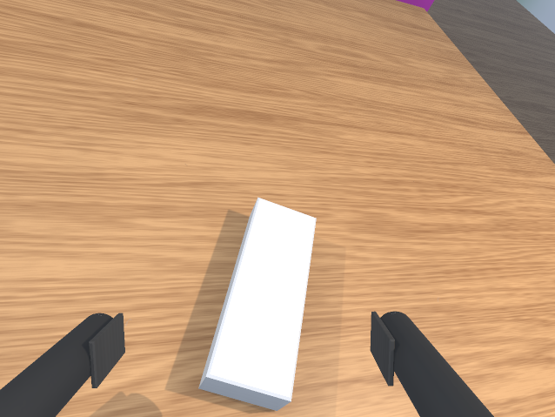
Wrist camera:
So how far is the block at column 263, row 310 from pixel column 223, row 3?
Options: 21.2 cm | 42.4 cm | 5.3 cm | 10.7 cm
42.4 cm

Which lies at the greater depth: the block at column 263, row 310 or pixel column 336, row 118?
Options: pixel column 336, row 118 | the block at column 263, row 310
pixel column 336, row 118

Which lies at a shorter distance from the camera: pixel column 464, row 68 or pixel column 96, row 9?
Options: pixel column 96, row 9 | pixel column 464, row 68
pixel column 96, row 9

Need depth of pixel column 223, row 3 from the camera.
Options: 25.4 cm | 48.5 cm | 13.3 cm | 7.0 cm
48.5 cm

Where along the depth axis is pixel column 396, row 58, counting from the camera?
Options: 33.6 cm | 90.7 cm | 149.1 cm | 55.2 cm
55.2 cm

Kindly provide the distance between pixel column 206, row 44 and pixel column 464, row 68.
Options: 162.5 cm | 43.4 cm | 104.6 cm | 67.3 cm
43.4 cm

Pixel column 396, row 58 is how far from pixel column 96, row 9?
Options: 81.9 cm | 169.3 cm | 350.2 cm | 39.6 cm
39.6 cm

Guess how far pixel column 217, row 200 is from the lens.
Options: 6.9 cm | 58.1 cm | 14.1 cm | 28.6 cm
28.6 cm

